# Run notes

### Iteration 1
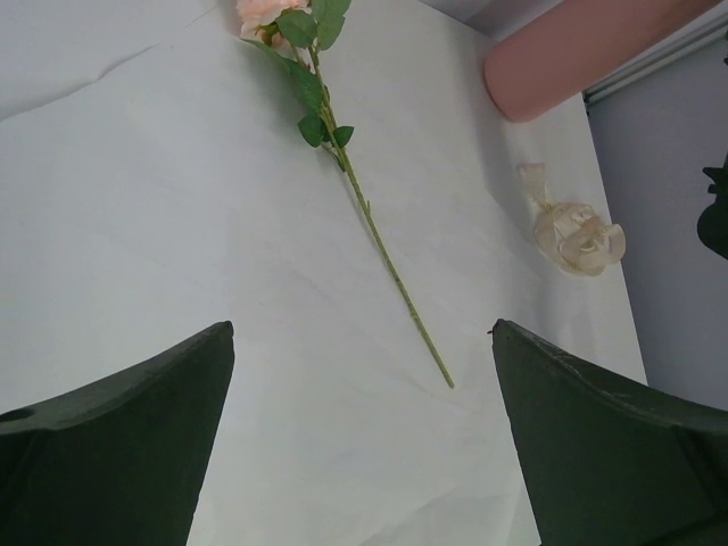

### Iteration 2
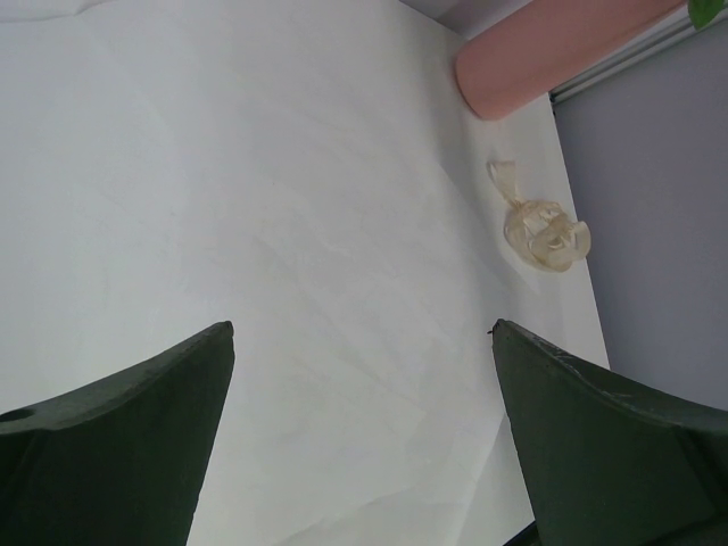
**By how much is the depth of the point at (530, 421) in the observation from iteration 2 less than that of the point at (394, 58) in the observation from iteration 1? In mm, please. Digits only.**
413

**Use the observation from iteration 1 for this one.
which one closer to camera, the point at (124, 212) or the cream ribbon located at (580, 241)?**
point at (124, 212)

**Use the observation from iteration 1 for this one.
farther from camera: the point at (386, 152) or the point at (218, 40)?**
point at (386, 152)

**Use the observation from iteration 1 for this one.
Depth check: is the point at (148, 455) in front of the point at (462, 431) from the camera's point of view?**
Yep.

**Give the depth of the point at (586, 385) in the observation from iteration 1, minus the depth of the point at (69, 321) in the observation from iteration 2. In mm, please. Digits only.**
-188

